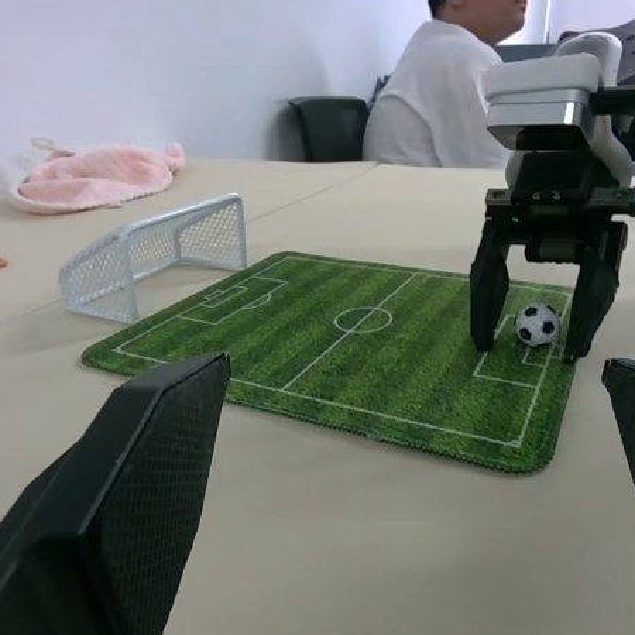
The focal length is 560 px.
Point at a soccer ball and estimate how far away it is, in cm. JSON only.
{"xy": [539, 321], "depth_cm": 27.3}
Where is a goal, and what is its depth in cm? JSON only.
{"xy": [213, 236], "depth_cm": 41.2}
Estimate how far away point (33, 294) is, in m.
0.375
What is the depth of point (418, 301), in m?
0.340
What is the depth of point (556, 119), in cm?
22.5
